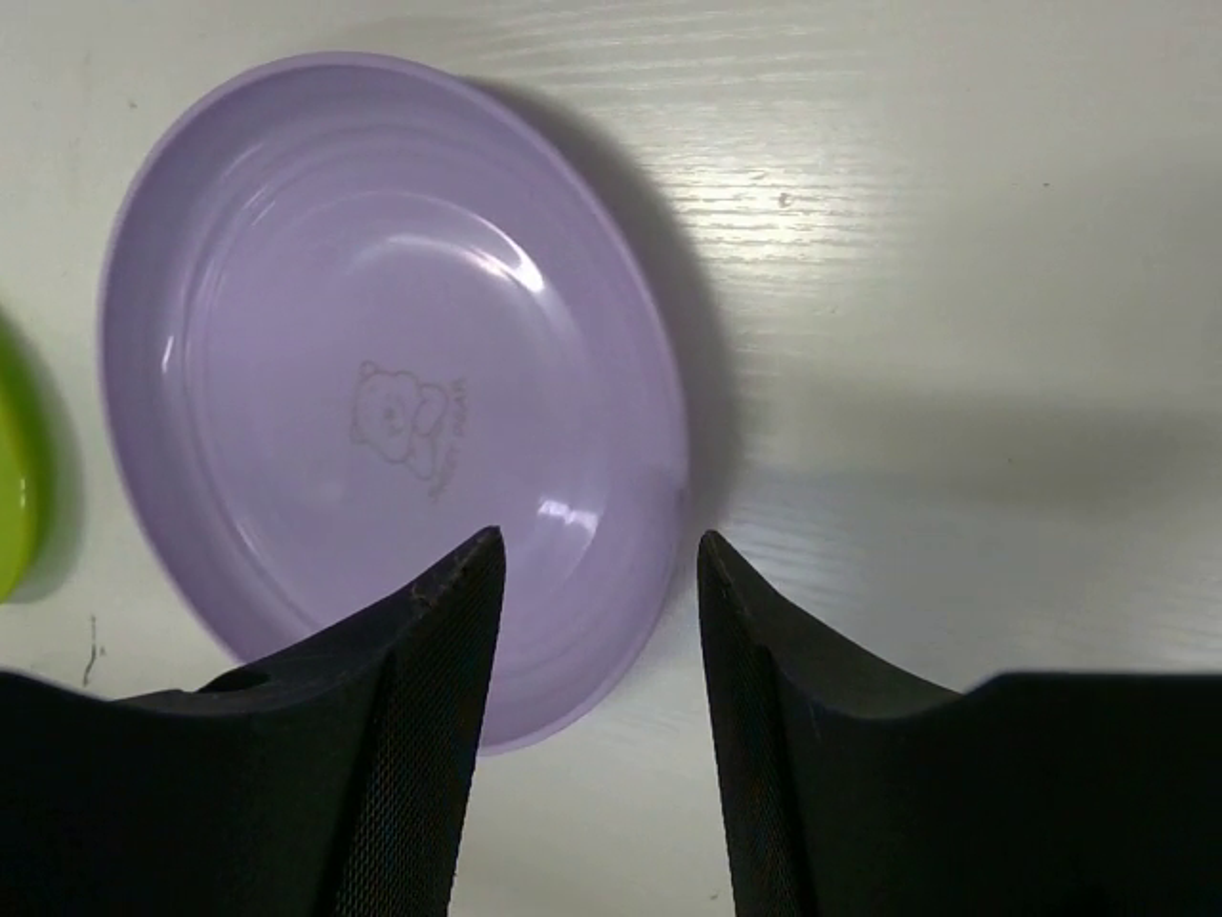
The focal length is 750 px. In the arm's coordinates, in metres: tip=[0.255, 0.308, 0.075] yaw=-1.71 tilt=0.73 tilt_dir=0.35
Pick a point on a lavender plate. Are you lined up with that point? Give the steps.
Lavender plate: at (384, 339)
Spot straight below the gripper: (682, 483)
Error right in the image ≈ -0.096 m
Error up in the image ≈ 0.033 m
Image right, in the arm's axes = (cos(yaw), sin(yaw)) = (cos(-1.71), sin(-1.71)) = (-0.139, -0.990)
Image up, in the arm's axes = (-sin(yaw), cos(yaw)) = (0.990, -0.139)
Move = error right × image right + error up × image up = -0.096 × (-0.139, -0.990) + 0.033 × (0.990, -0.139) = (0.046, 0.090) m
Goal = tip + move = (0.255, 0.308) + (0.046, 0.090) = (0.301, 0.398) m
Length of the move = √(0.046² + 0.090²) = 0.101 m
Lined up (within 0.02 m)? 0.101 ≥ 0.02, so no
